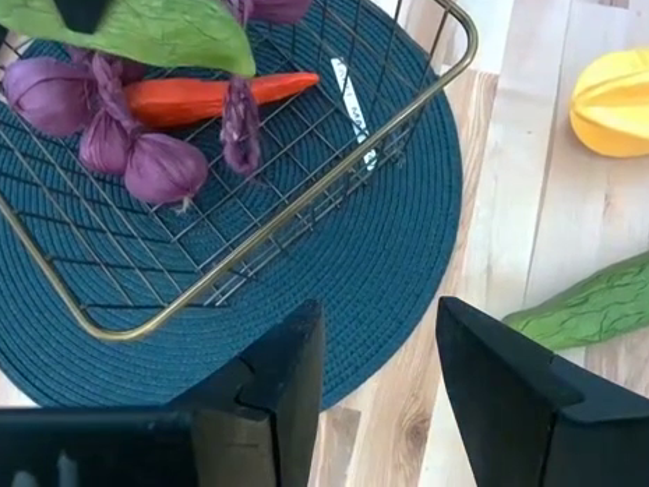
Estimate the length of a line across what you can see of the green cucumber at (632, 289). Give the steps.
Physical size ~ 3.9 cm
Endpoints: (620, 262), (647, 324)
Size in pixels = sqrt((647 - 620)**2 + (324 - 262)**2) = 68 px
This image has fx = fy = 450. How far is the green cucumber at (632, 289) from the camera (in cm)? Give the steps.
Distance = focal length * physical size / size in pixels = 450 * 3.9 / 68 = 25.8 cm
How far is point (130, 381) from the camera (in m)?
0.300
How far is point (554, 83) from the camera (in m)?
0.341
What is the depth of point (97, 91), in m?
0.290
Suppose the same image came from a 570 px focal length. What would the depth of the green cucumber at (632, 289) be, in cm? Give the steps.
Distance = focal length * physical size / size in pixels = 570 * 3.9 / 68 = 32.7 cm
